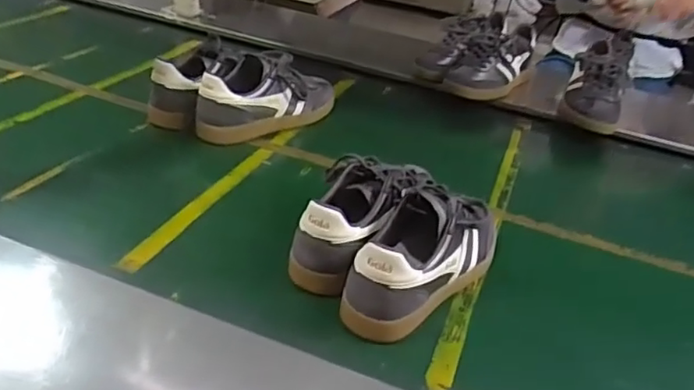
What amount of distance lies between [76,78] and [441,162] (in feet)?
2.264

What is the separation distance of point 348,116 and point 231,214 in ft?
1.475

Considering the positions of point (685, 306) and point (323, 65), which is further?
point (323, 65)

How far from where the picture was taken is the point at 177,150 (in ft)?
3.126

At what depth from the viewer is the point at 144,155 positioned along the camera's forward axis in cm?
91.4

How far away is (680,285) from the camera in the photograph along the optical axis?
75.5 cm

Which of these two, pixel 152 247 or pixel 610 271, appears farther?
pixel 610 271

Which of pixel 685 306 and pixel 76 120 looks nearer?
pixel 685 306

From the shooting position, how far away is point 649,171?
3.834 ft

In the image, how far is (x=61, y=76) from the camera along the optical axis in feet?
3.662

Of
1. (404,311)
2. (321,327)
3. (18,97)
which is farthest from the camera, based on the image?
(18,97)

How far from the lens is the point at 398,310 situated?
60.1 cm

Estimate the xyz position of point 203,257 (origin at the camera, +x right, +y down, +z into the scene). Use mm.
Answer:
(-169, 74, 716)

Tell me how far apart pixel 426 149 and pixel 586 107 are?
31.2 cm

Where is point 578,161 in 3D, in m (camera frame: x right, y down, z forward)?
(0.479, -0.069, 1.262)

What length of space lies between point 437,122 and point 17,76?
0.771 m

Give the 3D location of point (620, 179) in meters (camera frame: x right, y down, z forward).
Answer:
(0.537, -0.031, 1.196)

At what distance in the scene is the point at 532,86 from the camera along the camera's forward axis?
5.824 feet

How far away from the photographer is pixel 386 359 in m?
0.629

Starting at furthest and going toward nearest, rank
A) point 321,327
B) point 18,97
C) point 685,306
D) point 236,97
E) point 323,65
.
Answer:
point 323,65 → point 18,97 → point 236,97 → point 685,306 → point 321,327

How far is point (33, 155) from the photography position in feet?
3.080

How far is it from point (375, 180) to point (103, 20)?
0.907m

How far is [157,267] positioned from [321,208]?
0.667 ft
